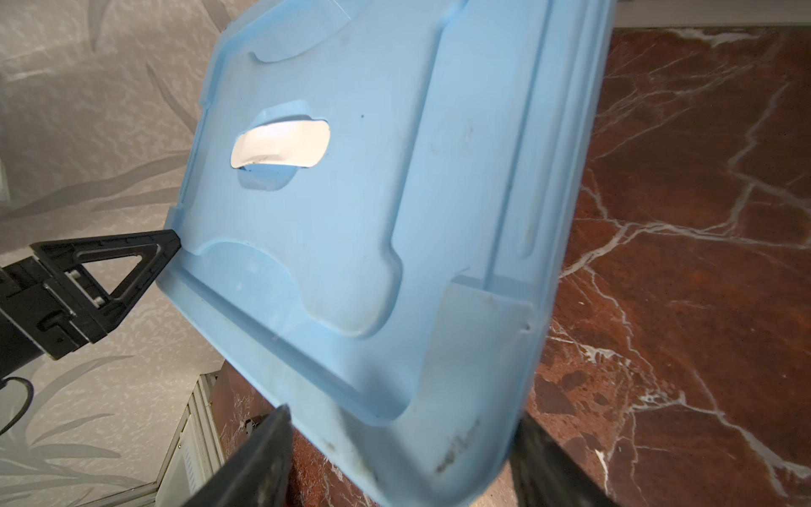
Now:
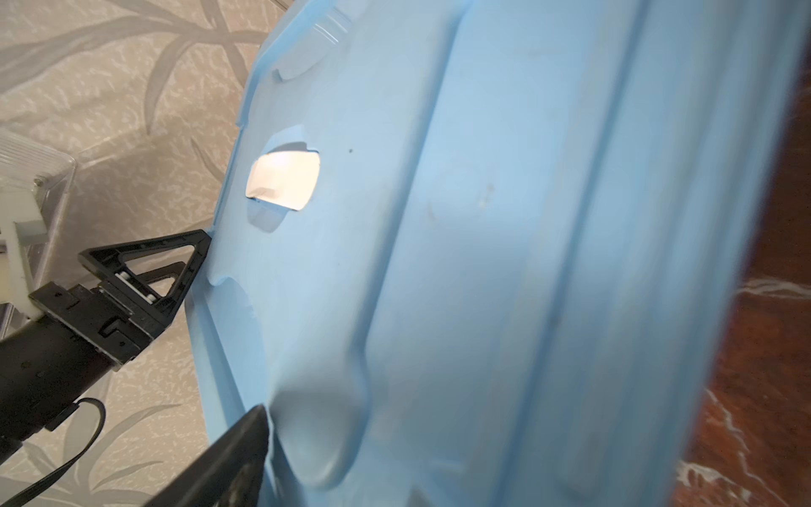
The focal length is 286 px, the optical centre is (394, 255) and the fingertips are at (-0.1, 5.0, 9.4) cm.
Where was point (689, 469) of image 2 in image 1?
[597, 352]
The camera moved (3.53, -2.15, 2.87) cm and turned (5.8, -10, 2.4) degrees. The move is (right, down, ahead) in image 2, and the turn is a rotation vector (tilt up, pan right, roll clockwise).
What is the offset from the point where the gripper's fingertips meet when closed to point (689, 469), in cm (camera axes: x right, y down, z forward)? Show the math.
Match in image 1: (597, 352)
Lens distortion: small
Corrected for the turn = (597, 352) rotated by (-5.8, 10, -2.4) degrees = (702, 393)
Shift in y = 393 - 469 = -76 px
Pixels from centre = 393 - 255 = 138 px
Depth = (focal length · move down - pixels from centre · move ahead) / shift = (286 · (-2.15) - 138 · 2.87) / (-76) = (-614.9 - 396.06) / (-76) = -1010.96 / (-76) = 13.3 cm
Right of the camera ≈ 13.8 cm
Down from the camera ≈ 9.3 cm
From the fingertips = (right, down, depth) - fingertips = (13.8, 9.3, 13.3) - (-0.1, 5.0, 9.4) = (13.9, 4.3, 3.9) cm
Between the fingers? no
